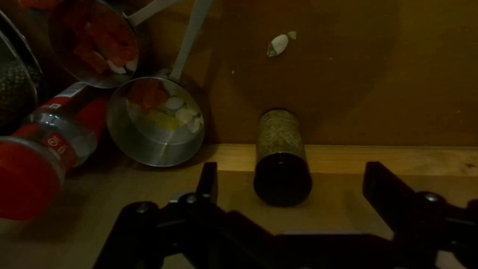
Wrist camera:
the black lid physical width: 0.05 metres
the jar width: 0.04 metres
depth at the jar: 0.22 metres
